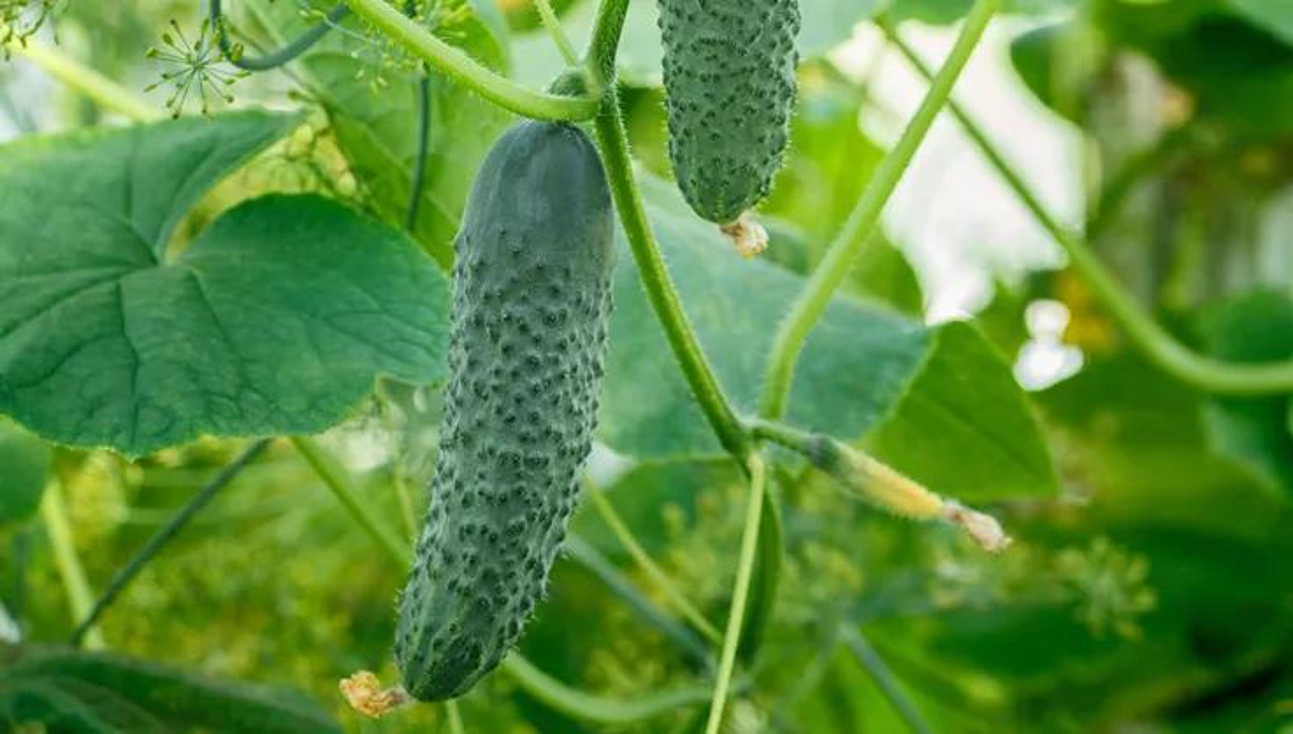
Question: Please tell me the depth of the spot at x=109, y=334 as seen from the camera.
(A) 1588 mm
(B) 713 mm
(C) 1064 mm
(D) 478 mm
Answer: (B)

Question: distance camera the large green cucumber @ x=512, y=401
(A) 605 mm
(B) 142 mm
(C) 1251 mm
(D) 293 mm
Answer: (A)

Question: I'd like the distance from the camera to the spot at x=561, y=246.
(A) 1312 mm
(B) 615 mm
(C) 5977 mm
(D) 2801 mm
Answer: (B)

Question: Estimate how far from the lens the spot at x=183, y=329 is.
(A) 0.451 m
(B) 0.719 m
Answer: (B)

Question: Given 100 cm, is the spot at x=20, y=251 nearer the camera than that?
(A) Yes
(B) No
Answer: (A)

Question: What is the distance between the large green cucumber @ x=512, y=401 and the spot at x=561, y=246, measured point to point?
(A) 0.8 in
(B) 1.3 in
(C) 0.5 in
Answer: (B)

